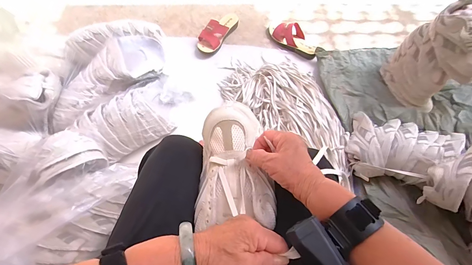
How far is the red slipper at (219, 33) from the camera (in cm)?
106.5
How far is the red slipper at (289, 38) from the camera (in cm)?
106.0
